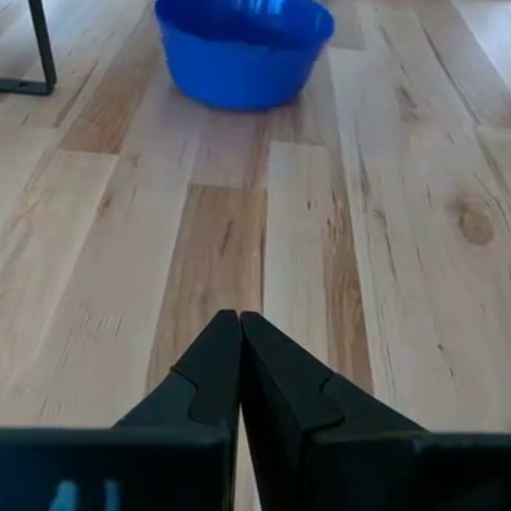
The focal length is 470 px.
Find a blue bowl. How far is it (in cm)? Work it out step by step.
Pixel: (261, 68)
Edge pixels: (165, 50), (321, 50)
Apparent size = 321 − 165 = 156 px
Physical size ≈ 10.0 cm
Distance from the camera = focal length × physical size ÷ apparent size = 470 × 10.0 ÷ 156 = 30.1 cm
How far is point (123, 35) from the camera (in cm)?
38.8
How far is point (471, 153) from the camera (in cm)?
29.1
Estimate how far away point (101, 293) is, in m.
0.208
